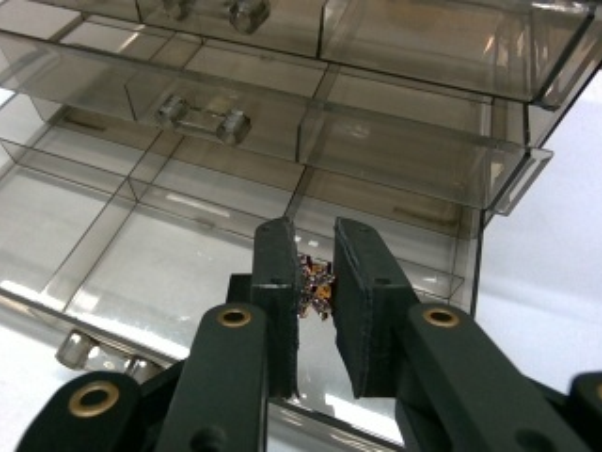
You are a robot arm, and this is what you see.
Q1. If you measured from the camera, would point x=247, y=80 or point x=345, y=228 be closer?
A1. point x=345, y=228

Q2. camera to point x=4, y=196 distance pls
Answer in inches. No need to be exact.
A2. 7 in

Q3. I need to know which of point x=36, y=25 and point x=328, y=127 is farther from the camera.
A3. point x=36, y=25

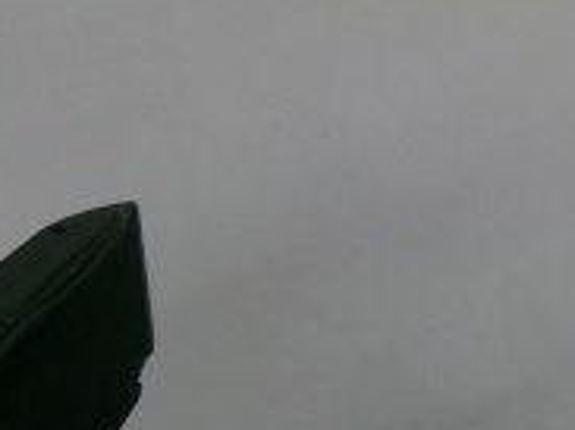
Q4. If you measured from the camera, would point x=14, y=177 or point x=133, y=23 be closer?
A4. point x=14, y=177

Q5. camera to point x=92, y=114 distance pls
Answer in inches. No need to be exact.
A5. 9 in

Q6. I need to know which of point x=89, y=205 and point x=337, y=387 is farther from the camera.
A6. point x=89, y=205

